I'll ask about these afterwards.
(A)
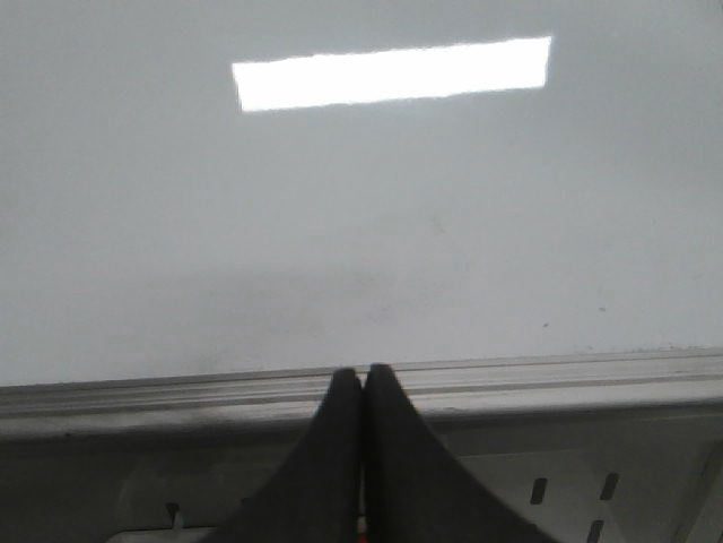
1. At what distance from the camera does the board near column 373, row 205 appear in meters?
0.221 metres
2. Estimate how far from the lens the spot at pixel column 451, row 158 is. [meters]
0.224 metres
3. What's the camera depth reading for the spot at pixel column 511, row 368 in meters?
0.205 metres
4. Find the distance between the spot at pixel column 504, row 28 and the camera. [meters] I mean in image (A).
0.233 metres
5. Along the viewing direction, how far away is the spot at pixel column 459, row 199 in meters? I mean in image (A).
0.221 metres
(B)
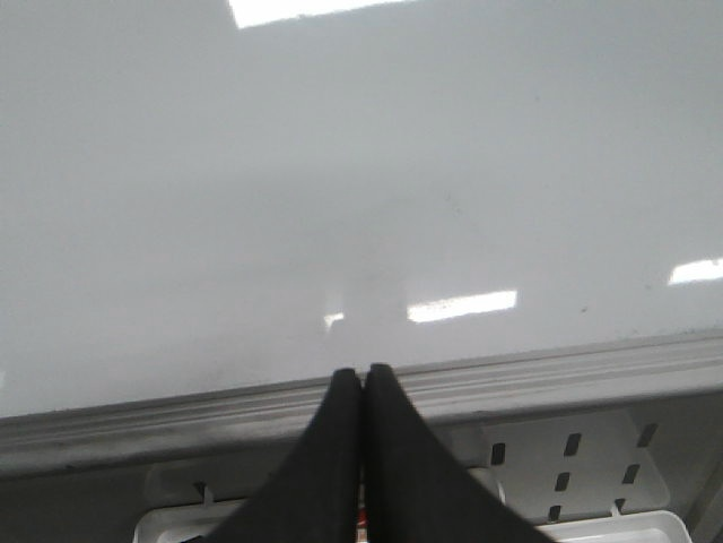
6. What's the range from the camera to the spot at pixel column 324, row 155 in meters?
0.191 metres
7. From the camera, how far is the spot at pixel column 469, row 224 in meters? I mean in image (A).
0.220 metres
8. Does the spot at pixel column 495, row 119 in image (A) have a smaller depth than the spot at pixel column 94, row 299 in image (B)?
no
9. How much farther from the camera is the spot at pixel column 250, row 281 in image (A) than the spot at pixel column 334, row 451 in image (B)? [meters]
0.134 metres
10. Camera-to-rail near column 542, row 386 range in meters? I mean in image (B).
0.181 metres
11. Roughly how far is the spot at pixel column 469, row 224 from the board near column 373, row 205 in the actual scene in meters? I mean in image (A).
0.039 metres
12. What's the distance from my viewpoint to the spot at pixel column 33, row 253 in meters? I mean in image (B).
0.193 metres
